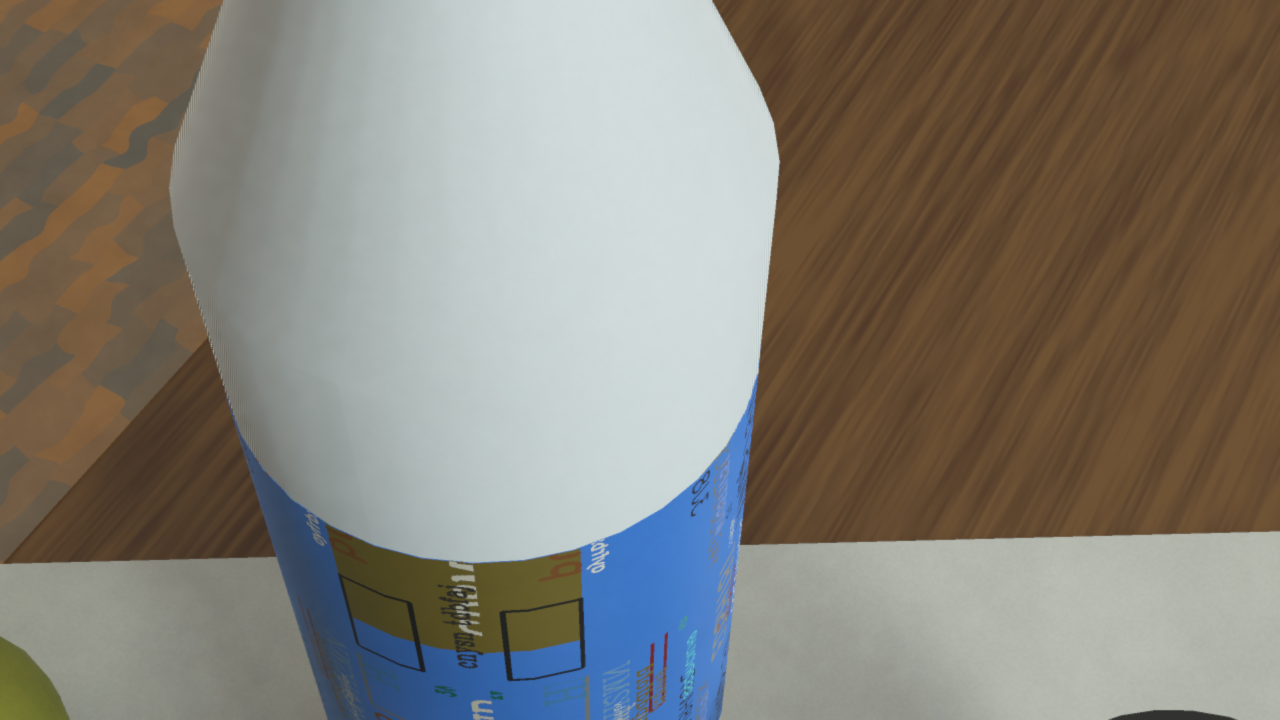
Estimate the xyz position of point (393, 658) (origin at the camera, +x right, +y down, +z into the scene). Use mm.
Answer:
(-36, 43, 256)

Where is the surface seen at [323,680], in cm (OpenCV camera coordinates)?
(-5.2, 5.3, 29.1)

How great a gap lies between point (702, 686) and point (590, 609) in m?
0.06

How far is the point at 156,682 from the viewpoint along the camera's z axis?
1.249 ft

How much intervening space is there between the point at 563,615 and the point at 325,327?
0.212 feet

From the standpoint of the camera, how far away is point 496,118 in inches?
7.16

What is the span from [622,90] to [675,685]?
125mm

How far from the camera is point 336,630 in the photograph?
261 millimetres

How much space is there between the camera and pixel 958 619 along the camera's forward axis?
1.285 ft

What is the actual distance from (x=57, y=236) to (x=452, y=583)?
1.55 metres

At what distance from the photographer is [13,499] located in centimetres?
150.4

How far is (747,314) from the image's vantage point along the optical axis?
0.22m

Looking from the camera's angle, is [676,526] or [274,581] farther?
[274,581]

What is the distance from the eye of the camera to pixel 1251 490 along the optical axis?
413 millimetres

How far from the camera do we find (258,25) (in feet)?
0.61

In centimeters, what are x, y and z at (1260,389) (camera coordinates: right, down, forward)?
(15.1, 0.7, 43.0)

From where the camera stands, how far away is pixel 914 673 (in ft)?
1.26

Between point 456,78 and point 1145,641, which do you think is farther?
point 1145,641

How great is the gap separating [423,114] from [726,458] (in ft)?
0.26

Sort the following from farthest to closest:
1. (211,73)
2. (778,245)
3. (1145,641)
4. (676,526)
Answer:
(778,245) > (1145,641) > (676,526) > (211,73)

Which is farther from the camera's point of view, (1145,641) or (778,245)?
(778,245)

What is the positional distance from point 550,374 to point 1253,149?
33.5 cm

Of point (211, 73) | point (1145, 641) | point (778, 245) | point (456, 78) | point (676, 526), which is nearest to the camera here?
point (456, 78)
